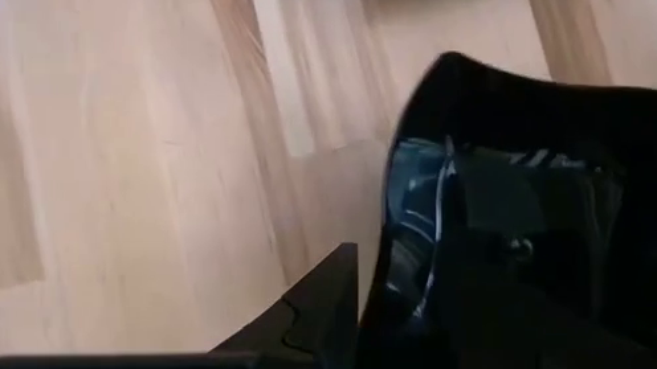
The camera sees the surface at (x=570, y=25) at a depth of 5 inches.
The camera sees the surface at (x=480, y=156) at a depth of 4 inches.
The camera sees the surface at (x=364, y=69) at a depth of 5 inches.
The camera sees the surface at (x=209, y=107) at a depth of 6 inches.
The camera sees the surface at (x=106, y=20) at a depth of 6 inches.
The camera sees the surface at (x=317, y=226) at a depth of 5 inches.
